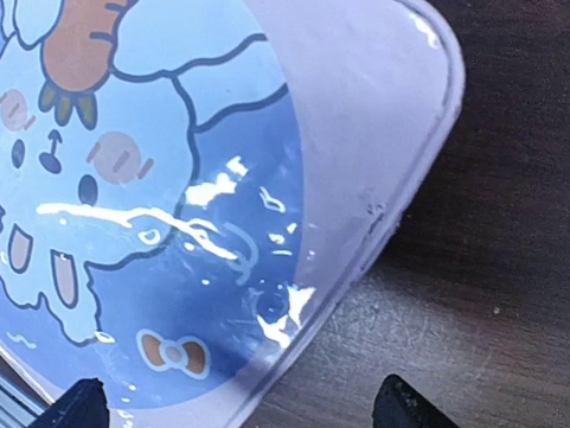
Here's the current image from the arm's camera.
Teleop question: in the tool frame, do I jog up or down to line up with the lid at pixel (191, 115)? Up.
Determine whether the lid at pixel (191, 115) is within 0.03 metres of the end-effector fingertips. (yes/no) No.
